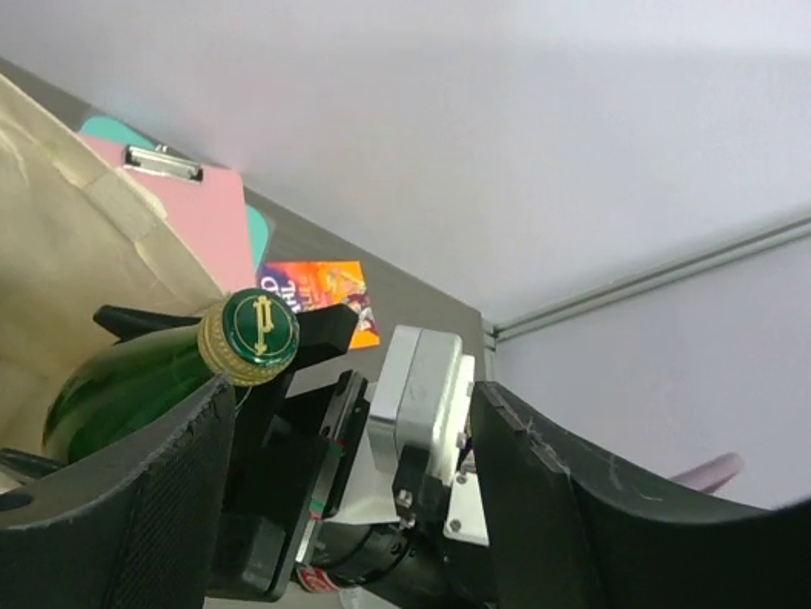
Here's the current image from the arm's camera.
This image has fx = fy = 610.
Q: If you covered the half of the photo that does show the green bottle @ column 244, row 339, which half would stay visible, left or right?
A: Right.
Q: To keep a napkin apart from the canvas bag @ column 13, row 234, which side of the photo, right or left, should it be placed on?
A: Right.
